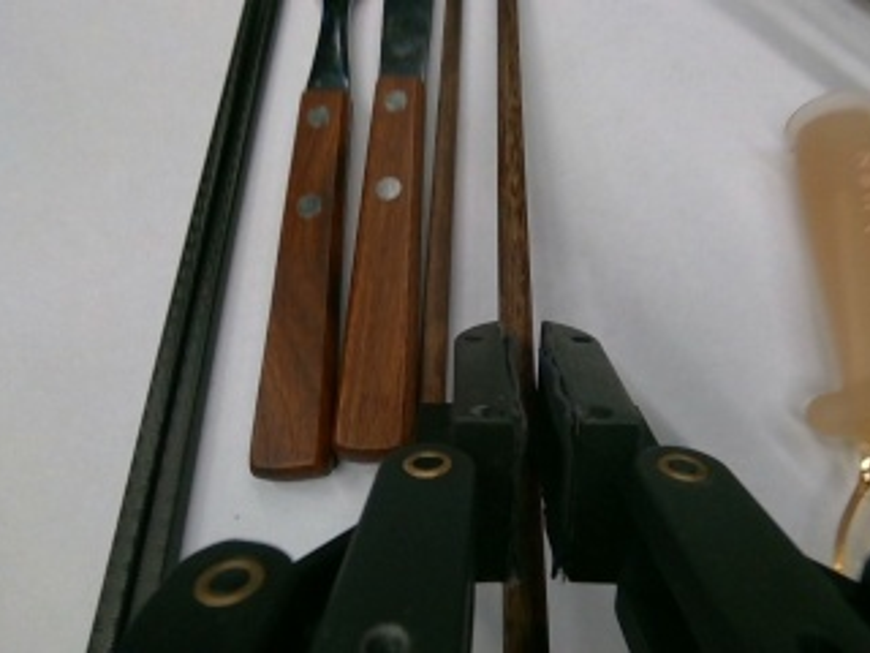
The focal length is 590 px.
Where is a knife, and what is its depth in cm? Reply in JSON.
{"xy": [379, 346], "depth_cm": 12.2}
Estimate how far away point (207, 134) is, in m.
0.158
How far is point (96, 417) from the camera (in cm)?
12.9
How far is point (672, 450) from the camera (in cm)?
6.9
